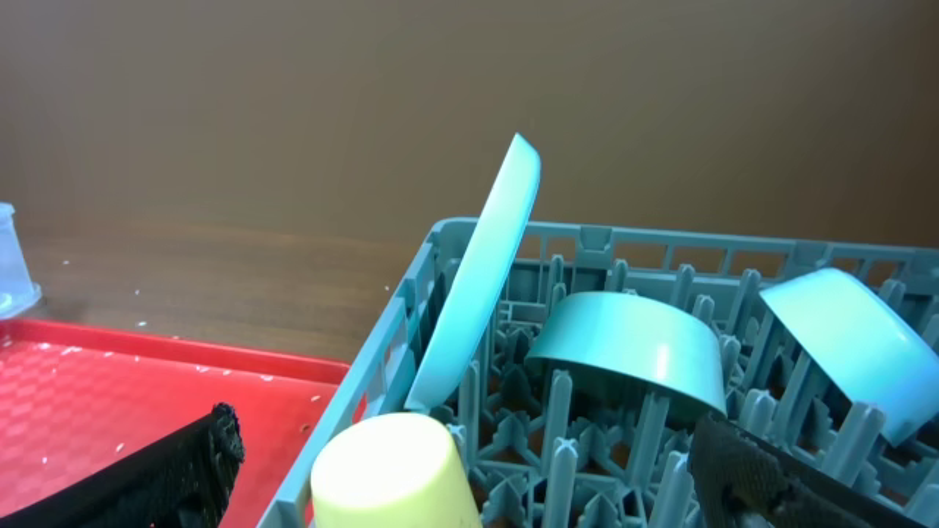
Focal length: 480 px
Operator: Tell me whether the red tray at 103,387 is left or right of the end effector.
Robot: Left
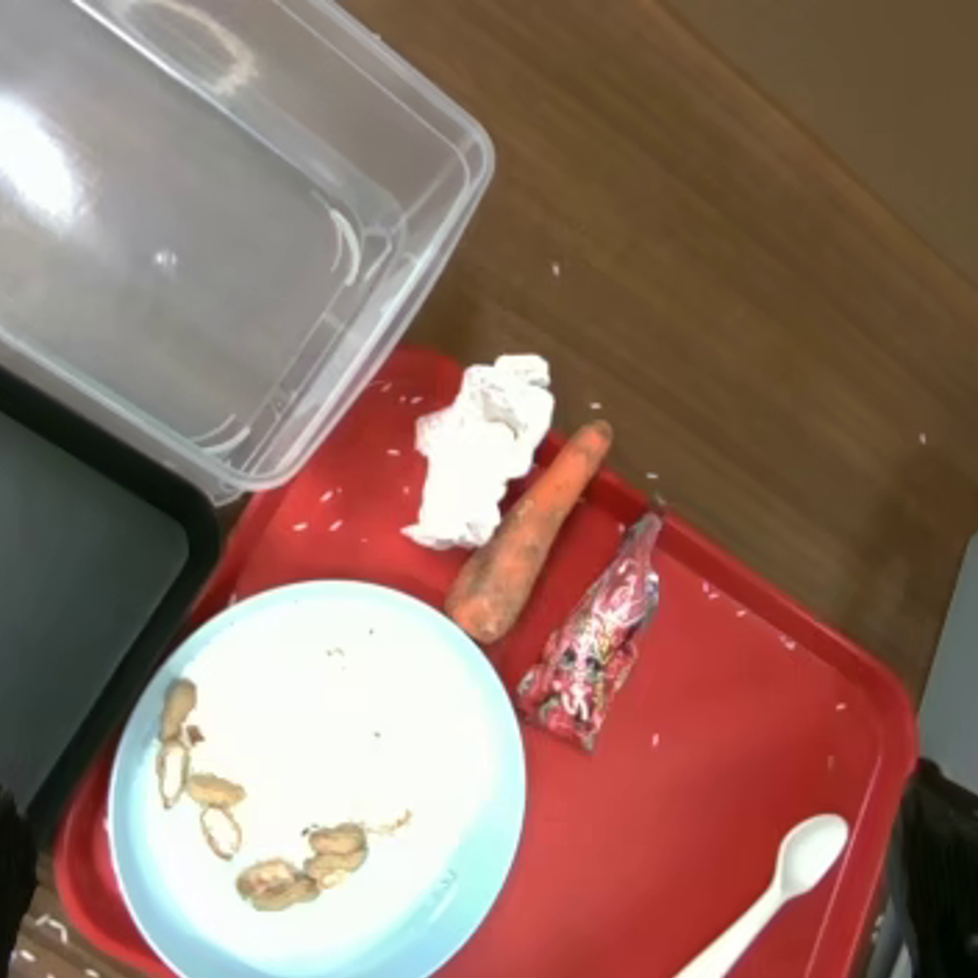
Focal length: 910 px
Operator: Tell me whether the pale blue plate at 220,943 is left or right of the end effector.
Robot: Left
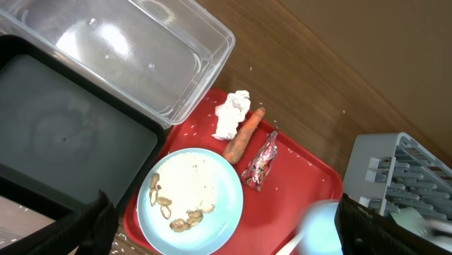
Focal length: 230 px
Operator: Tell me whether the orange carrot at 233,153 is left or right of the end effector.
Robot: Right
